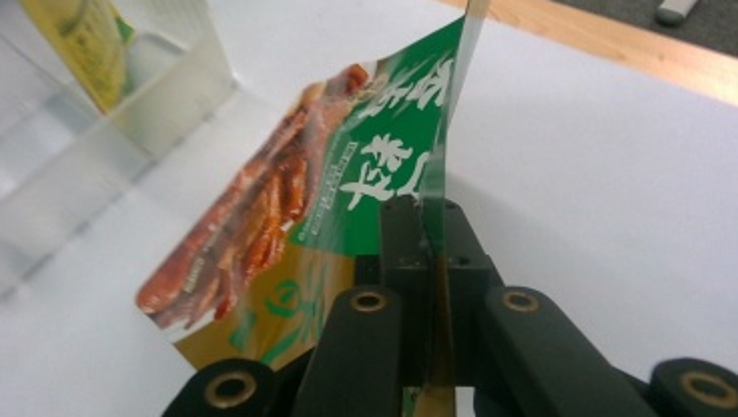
nearer the camera, the point at (7, 89) or the bin at (77, 157) = The bin at (77, 157).
the pouch at (67, 19) camera range = 21 cm.
the snack bag at (297, 237) depth (from camera) = 22 cm.
the point at (283, 279) camera range = 22 cm.
the point at (243, 165) camera range = 26 cm.
distance from the point at (125, 333) to the pouch at (67, 19) = 15 cm.
depth reading for the point at (215, 53) = 26 cm.
3D distance between the bin at (77, 157) and the snack bag at (297, 237) = 12 cm.
